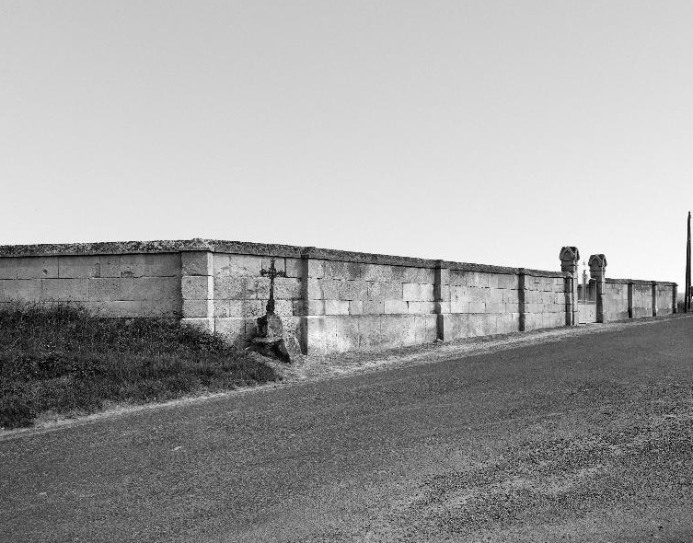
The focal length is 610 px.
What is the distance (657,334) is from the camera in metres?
17.1

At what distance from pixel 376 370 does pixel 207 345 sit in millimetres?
3072

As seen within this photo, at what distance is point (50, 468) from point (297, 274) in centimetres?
804

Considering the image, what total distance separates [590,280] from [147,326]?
23732mm

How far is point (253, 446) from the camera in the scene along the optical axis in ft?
18.3

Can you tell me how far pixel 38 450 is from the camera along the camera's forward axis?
5717mm

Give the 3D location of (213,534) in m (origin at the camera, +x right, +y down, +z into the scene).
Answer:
(-0.80, 1.58, 3.68)

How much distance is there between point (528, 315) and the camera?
71.3 feet

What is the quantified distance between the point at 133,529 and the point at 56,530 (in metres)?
0.50

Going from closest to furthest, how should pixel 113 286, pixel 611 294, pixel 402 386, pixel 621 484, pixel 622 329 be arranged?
pixel 621 484 → pixel 402 386 → pixel 113 286 → pixel 622 329 → pixel 611 294

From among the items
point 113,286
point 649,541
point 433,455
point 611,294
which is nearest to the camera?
point 649,541

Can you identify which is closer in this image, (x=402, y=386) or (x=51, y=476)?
(x=51, y=476)

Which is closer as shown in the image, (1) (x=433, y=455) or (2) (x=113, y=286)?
(1) (x=433, y=455)

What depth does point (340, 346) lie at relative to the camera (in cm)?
1365

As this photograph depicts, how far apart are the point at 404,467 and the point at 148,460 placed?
2190mm

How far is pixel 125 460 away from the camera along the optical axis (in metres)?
5.26

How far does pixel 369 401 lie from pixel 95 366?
405 cm

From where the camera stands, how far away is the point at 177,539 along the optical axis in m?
3.63

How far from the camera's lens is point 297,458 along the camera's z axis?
5.16 meters

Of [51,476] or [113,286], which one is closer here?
[51,476]

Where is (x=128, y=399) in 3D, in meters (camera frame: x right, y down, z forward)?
(-2.85, 1.68, 7.99)

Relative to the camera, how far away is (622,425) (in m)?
6.05

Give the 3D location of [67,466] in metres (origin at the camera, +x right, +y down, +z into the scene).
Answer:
(-2.36, 1.65, 5.17)
